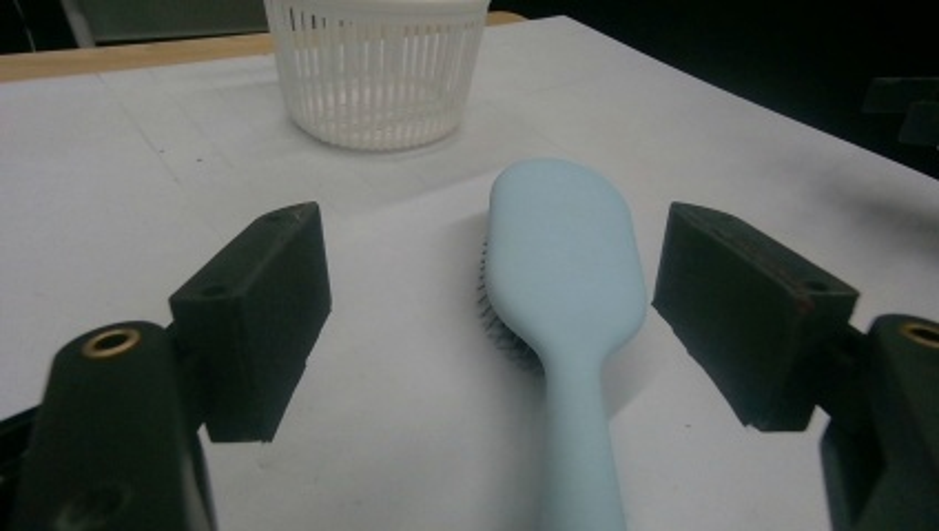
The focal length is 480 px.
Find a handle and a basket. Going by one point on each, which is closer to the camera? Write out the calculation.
Handle: pixel (581, 503), depth ≈ 14.1 cm
Basket: pixel (377, 56), depth ≈ 27.0 cm
Compare the depths: 14.1 < 27.0
Closer to the camera: handle
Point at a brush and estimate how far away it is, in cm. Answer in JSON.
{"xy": [561, 271], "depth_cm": 20.2}
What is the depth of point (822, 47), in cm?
53.7
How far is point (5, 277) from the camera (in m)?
0.200
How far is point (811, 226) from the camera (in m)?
0.344
